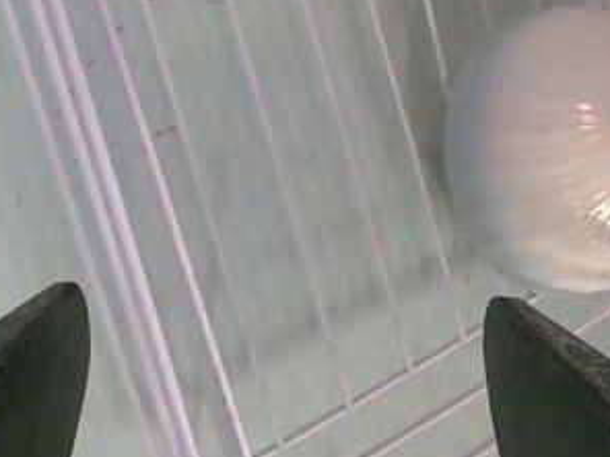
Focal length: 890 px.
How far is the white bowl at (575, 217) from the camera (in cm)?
34.0
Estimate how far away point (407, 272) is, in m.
0.363
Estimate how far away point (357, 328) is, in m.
0.347
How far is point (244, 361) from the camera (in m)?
0.319
